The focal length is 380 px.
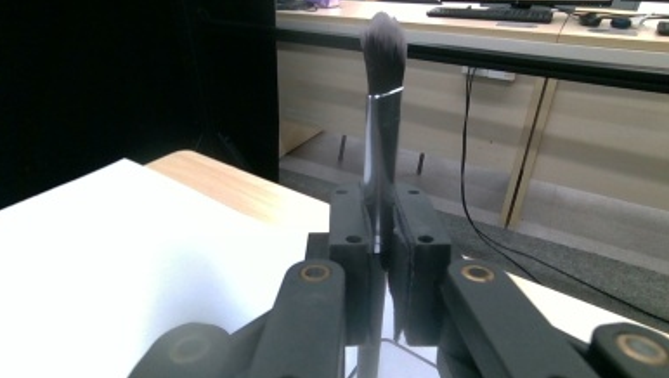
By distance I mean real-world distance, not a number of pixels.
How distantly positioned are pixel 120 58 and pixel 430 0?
56.26 inches

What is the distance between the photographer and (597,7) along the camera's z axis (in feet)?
4.421

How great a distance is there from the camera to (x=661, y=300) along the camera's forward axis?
1217mm

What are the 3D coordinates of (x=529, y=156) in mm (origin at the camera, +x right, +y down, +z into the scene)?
(697, -115, 1325)

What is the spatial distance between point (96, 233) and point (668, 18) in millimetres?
1727

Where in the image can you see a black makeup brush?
[380, 113]

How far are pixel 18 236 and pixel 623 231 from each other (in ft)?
6.125

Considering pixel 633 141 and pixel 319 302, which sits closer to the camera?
pixel 319 302

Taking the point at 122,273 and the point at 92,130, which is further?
the point at 92,130

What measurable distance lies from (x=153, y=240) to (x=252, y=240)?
0.365 ft

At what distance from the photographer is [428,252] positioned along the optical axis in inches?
2.93

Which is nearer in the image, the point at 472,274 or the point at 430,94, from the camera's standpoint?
the point at 472,274

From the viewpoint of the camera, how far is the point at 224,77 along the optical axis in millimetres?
1329

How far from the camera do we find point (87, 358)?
0.988 ft

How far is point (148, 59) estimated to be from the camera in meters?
1.150

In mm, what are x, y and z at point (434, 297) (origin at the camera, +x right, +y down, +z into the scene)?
(21, 22, 77)

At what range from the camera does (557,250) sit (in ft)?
4.690

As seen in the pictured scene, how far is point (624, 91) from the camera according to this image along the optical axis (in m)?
1.090
